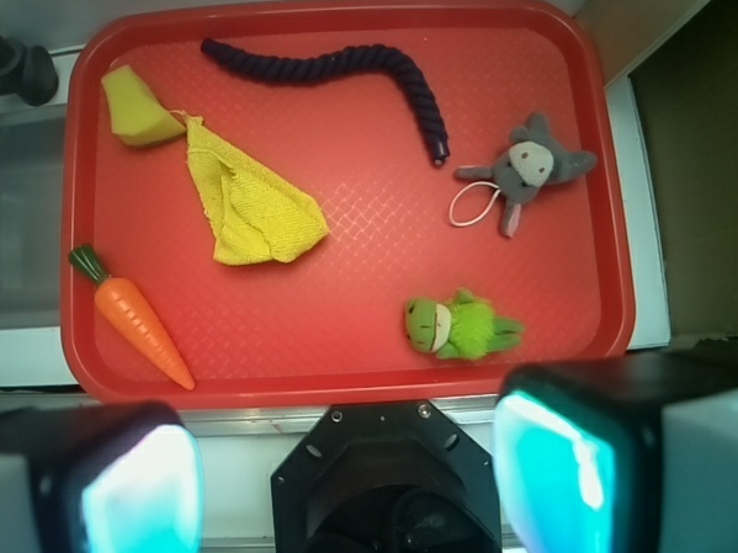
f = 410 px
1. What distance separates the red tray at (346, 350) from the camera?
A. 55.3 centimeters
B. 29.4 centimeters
B
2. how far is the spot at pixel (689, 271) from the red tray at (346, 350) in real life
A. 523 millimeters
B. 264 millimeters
B
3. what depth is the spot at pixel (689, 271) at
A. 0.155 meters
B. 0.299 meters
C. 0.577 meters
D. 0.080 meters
B
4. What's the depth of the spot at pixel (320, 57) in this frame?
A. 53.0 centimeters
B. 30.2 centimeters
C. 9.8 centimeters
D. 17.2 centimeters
B
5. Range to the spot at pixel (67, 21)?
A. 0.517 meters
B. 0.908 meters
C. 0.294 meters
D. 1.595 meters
C
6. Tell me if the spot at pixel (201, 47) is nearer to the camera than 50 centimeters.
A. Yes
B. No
A
